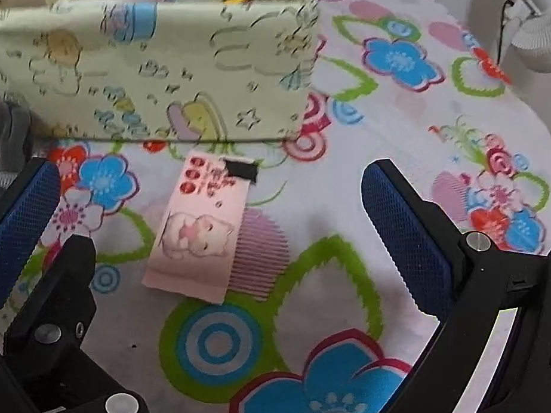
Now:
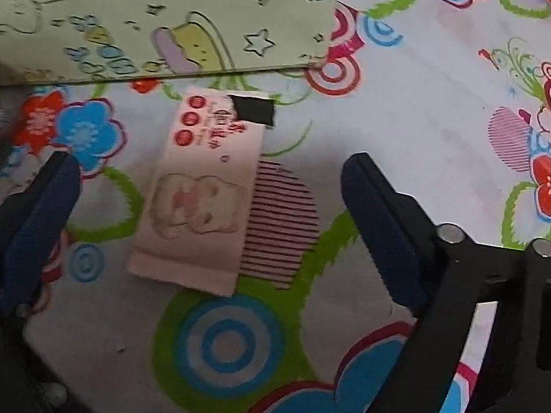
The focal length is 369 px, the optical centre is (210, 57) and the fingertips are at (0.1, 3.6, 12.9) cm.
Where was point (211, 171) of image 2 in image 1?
[208, 212]
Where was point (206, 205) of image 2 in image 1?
[204, 236]
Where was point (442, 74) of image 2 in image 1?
[394, 147]
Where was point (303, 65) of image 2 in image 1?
[281, 138]
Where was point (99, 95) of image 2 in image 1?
[117, 151]
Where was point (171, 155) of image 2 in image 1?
[177, 200]
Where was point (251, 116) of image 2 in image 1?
[239, 174]
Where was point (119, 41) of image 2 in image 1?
[140, 110]
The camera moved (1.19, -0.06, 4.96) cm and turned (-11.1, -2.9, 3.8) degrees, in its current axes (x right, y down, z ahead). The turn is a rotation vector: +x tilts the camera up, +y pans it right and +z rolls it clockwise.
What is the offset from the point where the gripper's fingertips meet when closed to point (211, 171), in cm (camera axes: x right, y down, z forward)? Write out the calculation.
In image 1: (208, 212)
Lens distortion: too large to triangulate
Estimated depth ≈ 13.9 cm
Right of the camera = (x − centre x) × depth ÷ focal length = (211 − 210) × 13.9 ÷ 369 = 0.0 cm
Down from the camera = (y − centre y) × depth ÷ focal length = (171 − 57) × 13.9 ÷ 369 = 4.3 cm
From the fingertips = (right, down, depth) − fingertips = (0.0, 4.3, 13.9) − (0.1, 3.6, 12.9) = (-0.1, 0.7, 1.0) cm
Is that point where the fingertips would close? maybe
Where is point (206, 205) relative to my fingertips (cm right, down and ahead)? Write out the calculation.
In image 1: (204, 236)
Lens distortion: too large to triangulate
Estimated depth ≈ 13.0 cm
Right of the camera ≈ -0.2 cm
Down from the camera ≈ 5.5 cm
From the fingertips = (right, down, depth) − fingertips = (-0.2, 5.5, 13.0) − (0.1, 3.6, 12.9) = (-0.3, 1.9, 0.1) cm
Is that point where the fingertips would close? no
